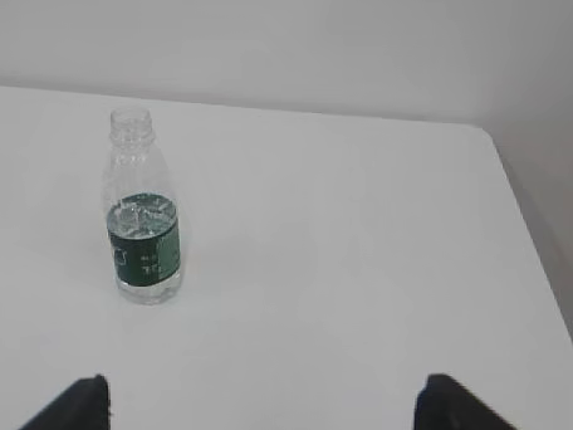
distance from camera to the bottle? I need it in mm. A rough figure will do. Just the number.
474
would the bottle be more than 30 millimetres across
yes
